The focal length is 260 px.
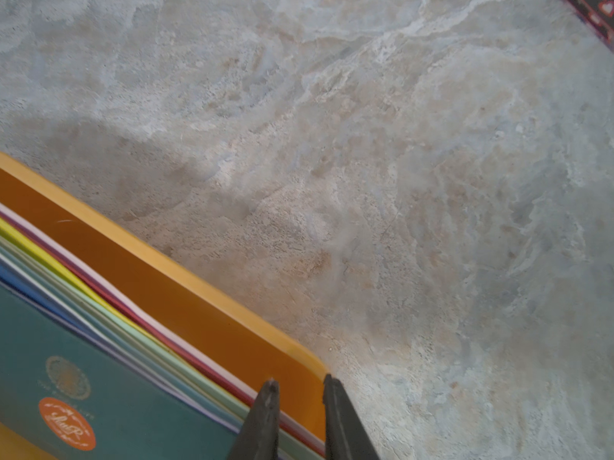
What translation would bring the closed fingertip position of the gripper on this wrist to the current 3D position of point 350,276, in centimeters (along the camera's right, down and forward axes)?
(3.1, -2.5, 8.7)

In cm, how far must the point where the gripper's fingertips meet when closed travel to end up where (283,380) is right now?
5.6

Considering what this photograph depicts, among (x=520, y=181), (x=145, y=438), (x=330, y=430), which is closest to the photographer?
(x=330, y=430)

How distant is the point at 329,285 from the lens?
0.177 metres

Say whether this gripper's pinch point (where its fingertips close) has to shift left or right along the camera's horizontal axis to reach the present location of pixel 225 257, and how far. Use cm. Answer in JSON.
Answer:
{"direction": "left", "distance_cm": 5.4}

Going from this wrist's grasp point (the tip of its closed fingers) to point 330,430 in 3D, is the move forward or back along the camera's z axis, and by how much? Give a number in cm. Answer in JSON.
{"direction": "back", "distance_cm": 2.3}

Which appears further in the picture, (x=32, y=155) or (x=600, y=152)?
(x=600, y=152)

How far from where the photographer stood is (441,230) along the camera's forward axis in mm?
189

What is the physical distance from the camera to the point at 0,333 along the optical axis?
0.105 meters

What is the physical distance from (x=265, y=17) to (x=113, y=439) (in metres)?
0.268

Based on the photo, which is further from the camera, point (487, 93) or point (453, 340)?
point (487, 93)

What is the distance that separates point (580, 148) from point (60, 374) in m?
0.354

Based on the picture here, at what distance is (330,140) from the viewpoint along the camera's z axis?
19.4 centimetres

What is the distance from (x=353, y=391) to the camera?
0.167 meters

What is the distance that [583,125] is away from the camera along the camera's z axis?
209 mm

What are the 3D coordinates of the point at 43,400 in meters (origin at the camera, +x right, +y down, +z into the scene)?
(-0.126, 0.076, 0.116)

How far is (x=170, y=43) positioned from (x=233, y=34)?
4.8cm

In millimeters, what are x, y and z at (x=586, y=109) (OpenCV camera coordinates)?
(217, -87, 211)

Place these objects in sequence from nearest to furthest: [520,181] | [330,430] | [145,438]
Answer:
[330,430] → [145,438] → [520,181]

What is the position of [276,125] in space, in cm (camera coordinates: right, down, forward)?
(-2.3, -7.1, 19.3)

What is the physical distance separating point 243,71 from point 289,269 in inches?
5.59

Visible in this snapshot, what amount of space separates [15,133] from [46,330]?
0.160m

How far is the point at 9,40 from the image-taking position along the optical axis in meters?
0.189

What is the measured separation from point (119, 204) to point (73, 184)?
3.5cm

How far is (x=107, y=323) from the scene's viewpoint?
0.105 meters

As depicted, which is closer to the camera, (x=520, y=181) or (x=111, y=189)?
(x=111, y=189)

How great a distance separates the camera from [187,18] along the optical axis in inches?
7.92
